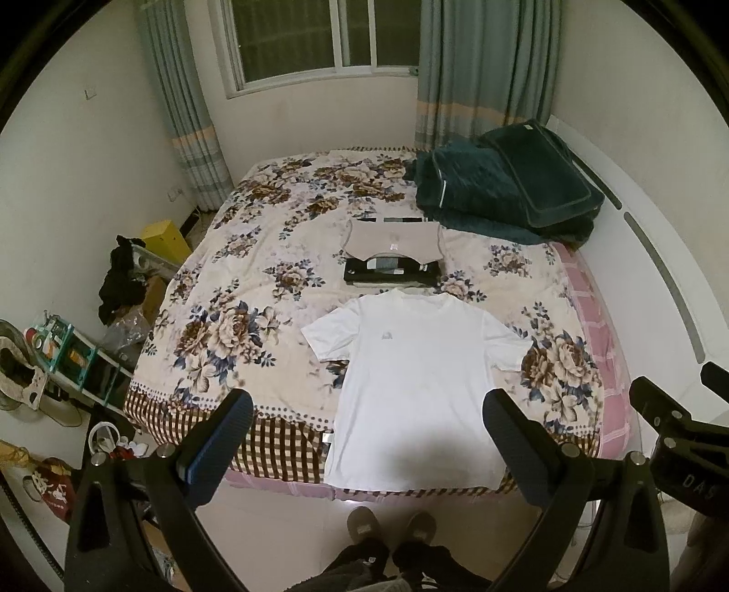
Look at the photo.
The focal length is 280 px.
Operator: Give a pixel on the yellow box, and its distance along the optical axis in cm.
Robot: (164, 237), 142.5 centimeters
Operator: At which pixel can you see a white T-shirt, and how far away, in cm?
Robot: (415, 378), 73.1 centimeters
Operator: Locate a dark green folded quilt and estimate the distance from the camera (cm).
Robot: (506, 187), 96.0 centimeters
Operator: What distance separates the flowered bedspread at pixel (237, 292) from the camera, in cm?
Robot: approximately 91.6 centimeters
